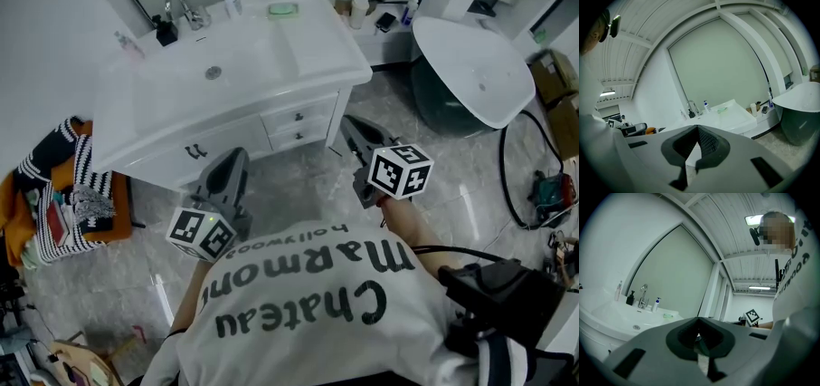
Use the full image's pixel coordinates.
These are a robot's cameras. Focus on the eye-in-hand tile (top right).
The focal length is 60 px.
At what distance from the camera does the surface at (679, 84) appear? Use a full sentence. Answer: From the viewpoint of this photo, the surface at (679, 84) is 1076 mm away.
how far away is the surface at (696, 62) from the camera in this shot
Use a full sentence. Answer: The distance between the lens and the surface at (696, 62) is 941 mm.
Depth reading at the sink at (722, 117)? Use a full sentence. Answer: The estimated depth of the sink at (722, 117) from the camera is 471 mm.
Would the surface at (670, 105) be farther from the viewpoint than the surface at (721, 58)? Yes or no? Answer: Yes
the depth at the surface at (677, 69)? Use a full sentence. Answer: From the viewpoint of this photo, the surface at (677, 69) is 1109 mm away.
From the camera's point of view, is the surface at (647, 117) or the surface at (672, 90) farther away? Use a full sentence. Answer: From the camera's viewpoint, the farther of the surface at (672, 90) and the surface at (647, 117) is the surface at (647, 117).
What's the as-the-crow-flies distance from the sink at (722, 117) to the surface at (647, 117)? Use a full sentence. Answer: The straight-line distance between the sink at (722, 117) and the surface at (647, 117) is 2548 mm.
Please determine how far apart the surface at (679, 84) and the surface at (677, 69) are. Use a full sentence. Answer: The distance separating the surface at (679, 84) and the surface at (677, 69) is roughly 375 mm.
